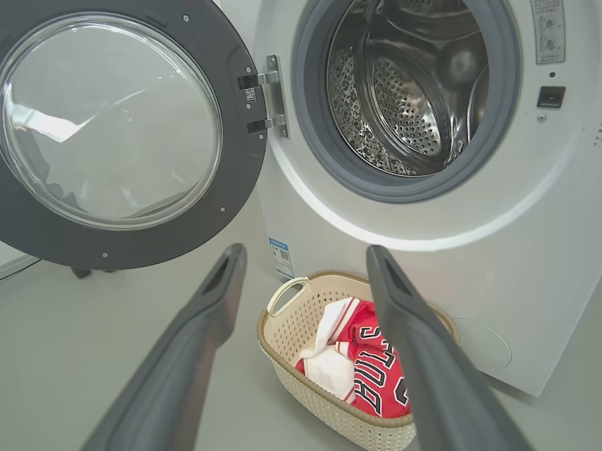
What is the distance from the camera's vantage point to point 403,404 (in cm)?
43.2

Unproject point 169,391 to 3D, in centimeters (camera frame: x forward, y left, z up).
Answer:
(6.3, 2.9, -3.6)

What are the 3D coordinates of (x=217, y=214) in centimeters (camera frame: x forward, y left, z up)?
(57.6, 15.8, 2.0)

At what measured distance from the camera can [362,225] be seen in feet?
1.877

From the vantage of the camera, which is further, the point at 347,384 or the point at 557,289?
the point at 347,384

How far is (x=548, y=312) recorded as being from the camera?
40.4cm

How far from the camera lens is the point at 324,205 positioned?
2.012 ft

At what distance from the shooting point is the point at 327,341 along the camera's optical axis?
54.3cm

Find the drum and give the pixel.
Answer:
(408, 118)

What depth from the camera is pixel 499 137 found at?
376 millimetres

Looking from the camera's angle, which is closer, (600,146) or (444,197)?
(600,146)

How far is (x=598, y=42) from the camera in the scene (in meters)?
0.276

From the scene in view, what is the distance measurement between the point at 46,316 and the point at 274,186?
2.603ft

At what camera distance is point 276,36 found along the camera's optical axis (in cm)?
50.3

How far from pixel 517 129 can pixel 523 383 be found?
1.321ft

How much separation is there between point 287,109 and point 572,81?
393 millimetres

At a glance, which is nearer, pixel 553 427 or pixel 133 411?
pixel 133 411

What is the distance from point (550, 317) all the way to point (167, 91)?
628 mm
